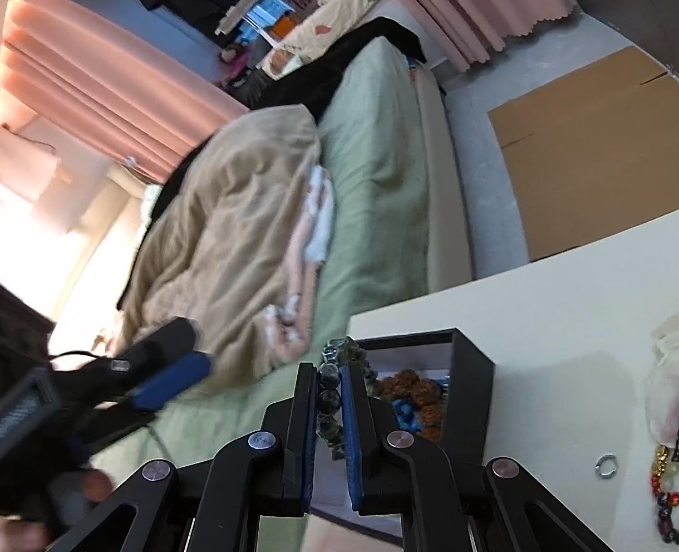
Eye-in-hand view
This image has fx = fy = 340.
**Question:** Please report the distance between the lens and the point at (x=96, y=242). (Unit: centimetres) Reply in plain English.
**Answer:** About 178 cm from the camera.

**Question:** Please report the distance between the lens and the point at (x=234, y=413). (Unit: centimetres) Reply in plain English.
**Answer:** About 38 cm from the camera.

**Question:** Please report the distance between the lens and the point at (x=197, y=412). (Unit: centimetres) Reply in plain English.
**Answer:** About 45 cm from the camera.

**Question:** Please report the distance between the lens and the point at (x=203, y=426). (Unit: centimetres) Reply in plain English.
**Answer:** About 42 cm from the camera.

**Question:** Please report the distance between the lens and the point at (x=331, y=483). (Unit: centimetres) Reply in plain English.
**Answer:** About 19 cm from the camera.

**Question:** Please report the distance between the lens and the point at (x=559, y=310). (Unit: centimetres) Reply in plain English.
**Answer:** About 18 cm from the camera.

